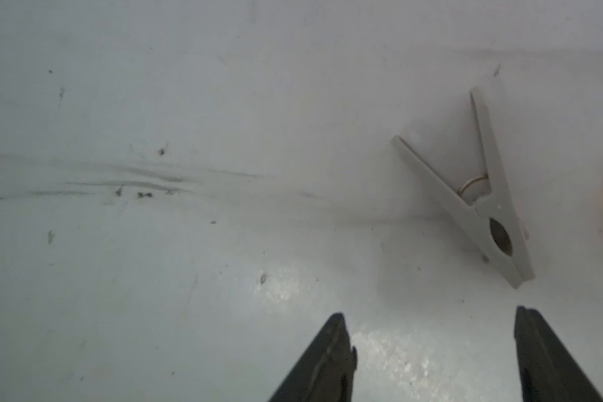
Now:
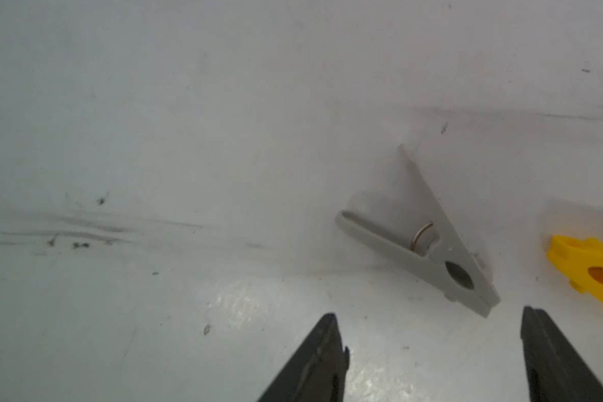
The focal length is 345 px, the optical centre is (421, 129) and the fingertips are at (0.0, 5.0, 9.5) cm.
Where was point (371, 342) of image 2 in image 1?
[425, 296]
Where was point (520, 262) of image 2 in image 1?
[582, 212]
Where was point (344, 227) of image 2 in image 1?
[402, 155]
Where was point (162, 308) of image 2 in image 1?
[220, 256]
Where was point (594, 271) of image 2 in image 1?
out of view
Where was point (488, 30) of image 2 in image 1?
out of view
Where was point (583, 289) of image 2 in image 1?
out of view
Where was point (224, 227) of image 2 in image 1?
[277, 176]
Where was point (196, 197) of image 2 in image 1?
[249, 147]
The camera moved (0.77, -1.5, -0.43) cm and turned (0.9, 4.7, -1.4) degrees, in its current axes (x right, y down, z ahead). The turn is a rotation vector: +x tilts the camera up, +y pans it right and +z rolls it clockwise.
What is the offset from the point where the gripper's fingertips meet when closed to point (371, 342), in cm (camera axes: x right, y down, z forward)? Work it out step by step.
In image 1: (425, 296)
Lens distortion: small
With the camera's turn undone = (425, 296) rotated by (-0.9, -4.7, 1.4) degrees = (392, 303)
Parallax in y = 303 - 342 = -39 px
Pixels from centre = 303 - 129 = 174 px
Depth = (focal length × move down - pixels from centre × move ahead) / parallax = (345 × (-1.5) - 174 × (-0.43)) / (-39) = (-517.5 - (-74.82)) / (-39) = -442.68 / (-39) = 11.4 cm
Right of the camera ≈ -1.7 cm
Down from the camera ≈ 6.6 cm
Offset = (right, down, depth) - fingertips = (-1.7, 6.6, 11.4) - (0.0, 5.0, 9.5) = (-1.7, 1.6, 1.9) cm
Between the fingers? no
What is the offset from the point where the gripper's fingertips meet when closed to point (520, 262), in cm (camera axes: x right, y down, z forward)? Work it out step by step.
In image 1: (582, 212)
Lens distortion: small, but non-square pixels can throw off triangulation
Depth ≈ 11.9 cm
Right of the camera ≈ 3.4 cm
Down from the camera ≈ 4.3 cm
Offset = (right, down, depth) - fingertips = (3.4, 4.3, 11.9) - (0.0, 5.0, 9.5) = (3.4, -0.7, 2.4) cm
Between the fingers? no
